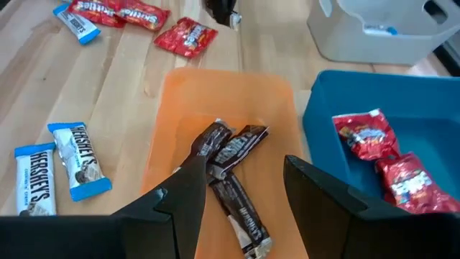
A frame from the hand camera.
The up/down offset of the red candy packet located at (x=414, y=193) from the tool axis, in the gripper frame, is 9.4cm down.
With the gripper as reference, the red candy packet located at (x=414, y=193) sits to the right.
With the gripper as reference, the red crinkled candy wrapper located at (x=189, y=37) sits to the left.
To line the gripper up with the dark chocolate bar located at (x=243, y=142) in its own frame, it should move 0.4cm to the right and 4.8cm down.
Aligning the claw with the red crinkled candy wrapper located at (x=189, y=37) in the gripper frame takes 7.3cm to the left and 6.0cm up.
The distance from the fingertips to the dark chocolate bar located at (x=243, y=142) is 14.4cm.
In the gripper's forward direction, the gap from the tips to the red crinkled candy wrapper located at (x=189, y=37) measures 28.6cm.
